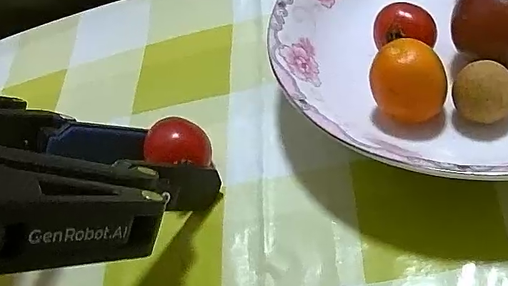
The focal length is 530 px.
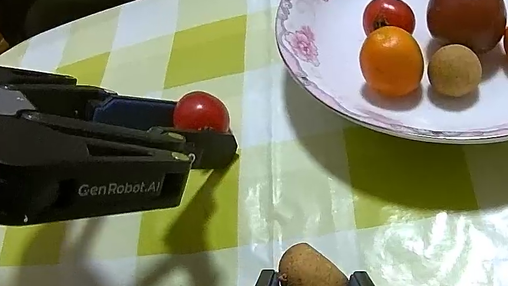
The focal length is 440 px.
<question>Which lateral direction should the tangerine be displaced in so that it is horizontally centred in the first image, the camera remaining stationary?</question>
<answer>left</answer>
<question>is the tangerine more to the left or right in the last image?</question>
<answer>right</answer>
